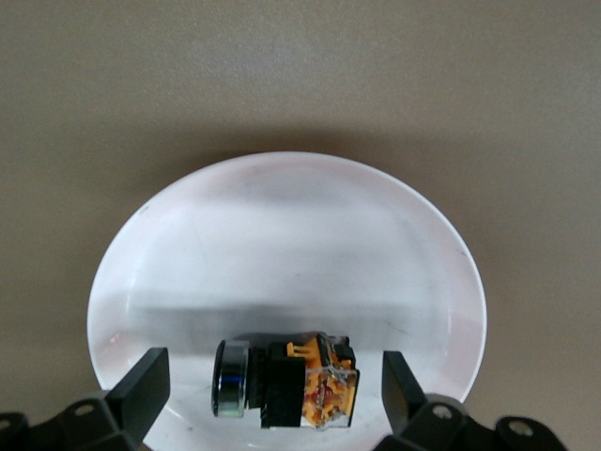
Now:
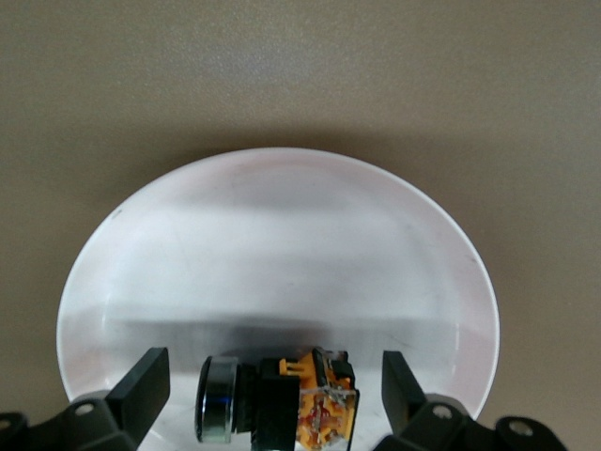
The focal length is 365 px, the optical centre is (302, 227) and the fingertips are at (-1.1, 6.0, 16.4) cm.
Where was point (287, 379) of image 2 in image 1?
[294, 361]
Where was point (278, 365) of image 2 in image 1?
[286, 348]
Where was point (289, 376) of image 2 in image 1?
[296, 357]
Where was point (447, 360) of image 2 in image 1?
[440, 344]
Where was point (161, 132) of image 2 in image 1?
[181, 136]
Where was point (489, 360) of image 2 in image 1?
[478, 343]
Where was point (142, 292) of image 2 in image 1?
[162, 281]
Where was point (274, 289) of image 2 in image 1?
[282, 279]
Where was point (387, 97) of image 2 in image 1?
[386, 105]
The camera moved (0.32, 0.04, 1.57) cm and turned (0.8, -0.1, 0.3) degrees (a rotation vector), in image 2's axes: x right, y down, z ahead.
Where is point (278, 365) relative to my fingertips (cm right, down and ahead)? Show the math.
In image 1: (286, 348)
Lens distortion: small
Corrected for the turn = (286, 348) rotated by (-0.8, 0.1, -0.3) degrees = (287, 354)
Disparity in y = 354 − 365 = -11 px
Pixels from centre = 354 − 227 = 127 px
Depth = (focal length × move down − pixels from centre × move ahead) / disparity = (365 × 0.04 − 127 × 1.57) / (-11) = (14.6 − 199.39) / (-11) = -184.79 / (-11) = 16.8 cm
Right of the camera = (x − centre x) × depth / focal length = (278 − 302) × 16.8 / 365 = -1.1 cm
Down from the camera = (y − centre y) × depth / focal length = (365 − 227) × 16.8 / 365 = 6.4 cm
From the fingertips = (right, down, depth) − fingertips = (-1.1, 6.4, 16.8) − (-1.1, 6.0, 16.4) = (0.0, 0.4, 0.4) cm
Would closing now pinch that exact spot? yes
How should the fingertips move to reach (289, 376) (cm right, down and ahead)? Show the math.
In image 1: (296, 357)
Lens distortion: small
Corrected for the turn = (296, 357) rotated by (-0.8, 0.1, -0.3) degrees = (297, 363)
Disparity in y = 363 − 376 = -13 px
Pixels from centre = 363 − 227 = 136 px
Depth = (focal length × move down − pixels from centre × move ahead) / disparity = (365 × 0.04 − 136 × 1.57) / (-13) = (14.6 − 213.52) / (-13) = -198.92 / (-13) = 15.3 cm
Right of the camera = (x − centre x) × depth / focal length = (289 − 302) × 15.3 / 365 = -0.5 cm
Down from the camera = (y − centre y) × depth / focal length = (376 − 227) × 15.3 / 365 = 6.2 cm
From the fingertips = (right, down, depth) − fingertips = (-0.5, 6.2, 15.3) − (-1.1, 6.0, 16.4) = (0.6, 0.2, -1.1) cm
Would closing now pinch that exact spot? yes
